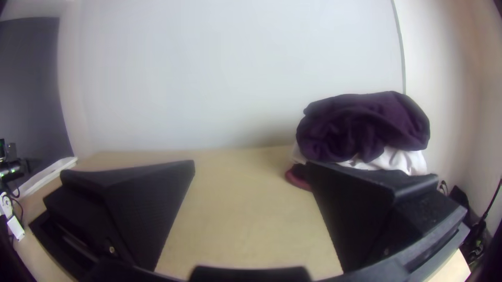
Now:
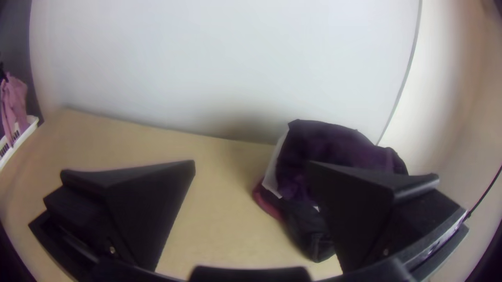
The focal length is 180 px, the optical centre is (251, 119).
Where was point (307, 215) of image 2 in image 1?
hidden
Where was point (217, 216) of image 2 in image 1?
[253, 197]
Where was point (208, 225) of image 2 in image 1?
[245, 205]
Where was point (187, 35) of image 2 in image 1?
[209, 70]
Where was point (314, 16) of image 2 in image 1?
[303, 28]
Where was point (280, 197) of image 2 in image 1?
[308, 164]
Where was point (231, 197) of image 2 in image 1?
[265, 182]
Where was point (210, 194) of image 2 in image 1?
[246, 183]
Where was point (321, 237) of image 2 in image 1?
hidden
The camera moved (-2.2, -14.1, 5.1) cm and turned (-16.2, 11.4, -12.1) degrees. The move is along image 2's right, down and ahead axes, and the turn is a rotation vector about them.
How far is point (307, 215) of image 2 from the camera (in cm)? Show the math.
Same point in image 1: hidden, so can't triangulate
Estimated depth ≈ 28.9 cm
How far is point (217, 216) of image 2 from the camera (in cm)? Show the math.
Same point in image 1: (253, 197)
Lens distortion: too large to triangulate
Estimated depth ≈ 31.0 cm
